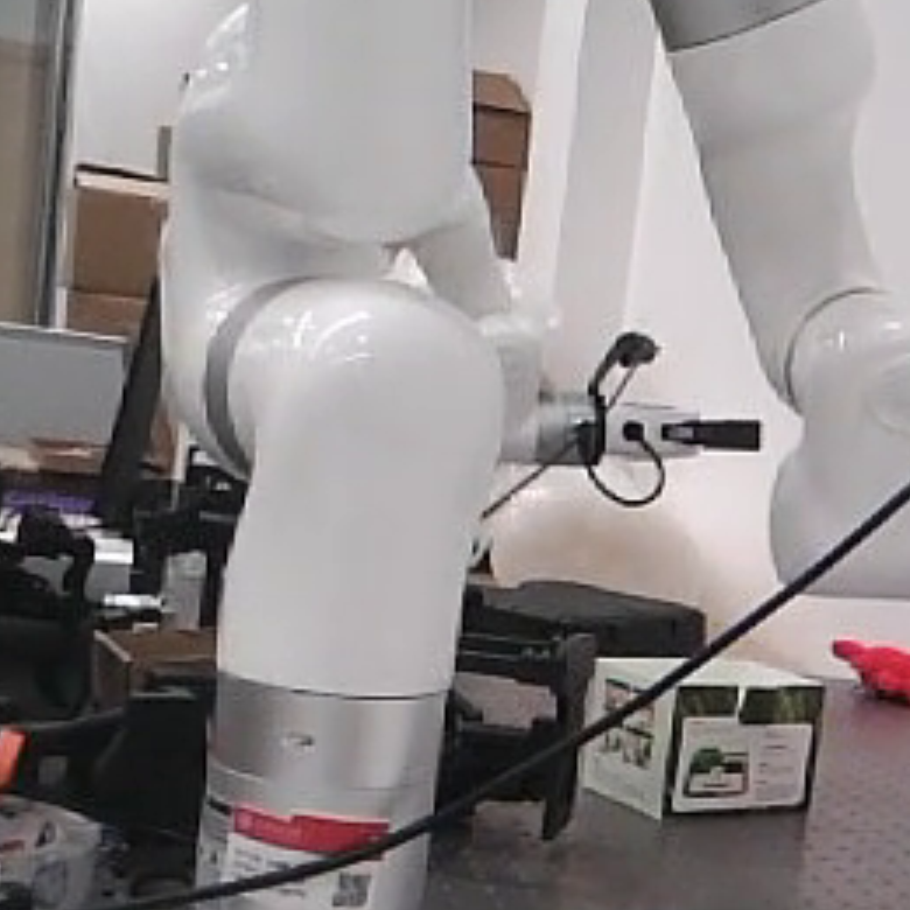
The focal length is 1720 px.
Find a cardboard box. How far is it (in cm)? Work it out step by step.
Pixel: (120, 208)
Endpoints: (107, 291), (124, 173)
Size in the image = √((124 - 107)² + (291 - 173)²) = 119 px
Real size ≈ 29.5 cm
Distance from the camera = focal length · real size / size in the image = 1720 · 29.5 / 119 = 426.4 cm
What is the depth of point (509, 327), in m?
1.743
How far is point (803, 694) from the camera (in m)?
1.245
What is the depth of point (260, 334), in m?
0.700
